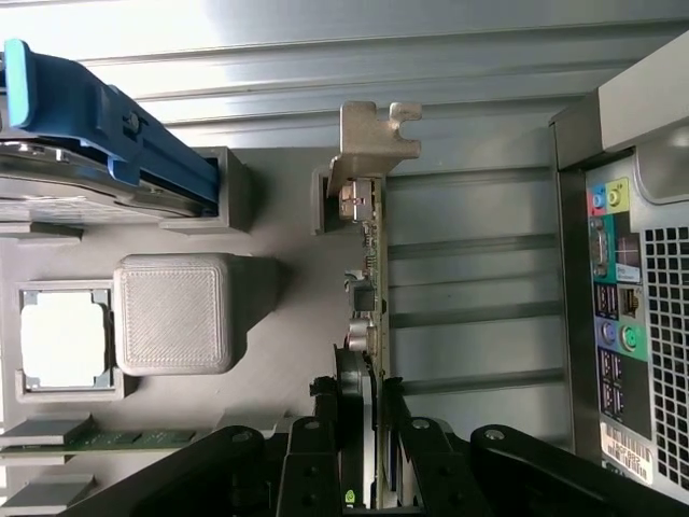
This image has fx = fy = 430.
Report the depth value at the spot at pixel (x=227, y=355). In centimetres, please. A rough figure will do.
10 cm
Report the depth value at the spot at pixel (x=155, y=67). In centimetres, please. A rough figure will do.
24 cm
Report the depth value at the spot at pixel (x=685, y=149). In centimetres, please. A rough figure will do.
17 cm
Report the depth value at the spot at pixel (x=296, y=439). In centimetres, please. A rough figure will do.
10 cm
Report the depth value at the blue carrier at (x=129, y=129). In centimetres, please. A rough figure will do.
11 cm
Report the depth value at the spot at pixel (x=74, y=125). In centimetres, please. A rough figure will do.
9 cm
